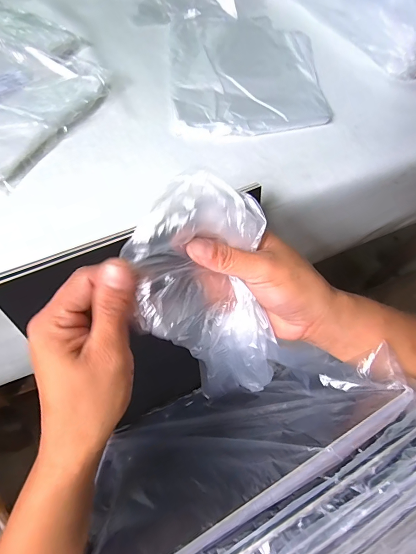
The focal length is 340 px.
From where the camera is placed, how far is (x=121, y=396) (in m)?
0.204

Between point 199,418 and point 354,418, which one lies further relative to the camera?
point 199,418

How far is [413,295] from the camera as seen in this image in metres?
1.117

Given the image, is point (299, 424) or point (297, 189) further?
point (297, 189)

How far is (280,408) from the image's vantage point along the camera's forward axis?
309mm

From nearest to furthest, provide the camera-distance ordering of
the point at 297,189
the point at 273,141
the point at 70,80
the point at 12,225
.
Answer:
the point at 12,225, the point at 297,189, the point at 273,141, the point at 70,80

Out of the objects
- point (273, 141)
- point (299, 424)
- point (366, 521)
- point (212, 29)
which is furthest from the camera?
point (212, 29)

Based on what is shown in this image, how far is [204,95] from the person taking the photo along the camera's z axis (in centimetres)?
47.2

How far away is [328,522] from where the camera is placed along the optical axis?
215mm

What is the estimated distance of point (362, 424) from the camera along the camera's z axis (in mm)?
234

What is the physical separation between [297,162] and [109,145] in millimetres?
223

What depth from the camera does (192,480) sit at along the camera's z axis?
9.69 inches

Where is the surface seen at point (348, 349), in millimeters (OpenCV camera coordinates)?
(107, 55, 261)

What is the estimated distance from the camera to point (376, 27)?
0.518m

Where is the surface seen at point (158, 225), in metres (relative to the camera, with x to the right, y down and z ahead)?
(-0.029, -0.030, 0.201)

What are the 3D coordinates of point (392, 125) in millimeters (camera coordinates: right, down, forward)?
(250, -205, 465)

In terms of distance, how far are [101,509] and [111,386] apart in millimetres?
156

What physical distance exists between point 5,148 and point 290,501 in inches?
16.66

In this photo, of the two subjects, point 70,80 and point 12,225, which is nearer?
point 12,225

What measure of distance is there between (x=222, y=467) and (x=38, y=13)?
0.738 metres

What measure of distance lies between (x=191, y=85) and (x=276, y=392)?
16.63 inches

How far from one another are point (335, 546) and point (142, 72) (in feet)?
1.890

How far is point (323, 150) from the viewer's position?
417mm
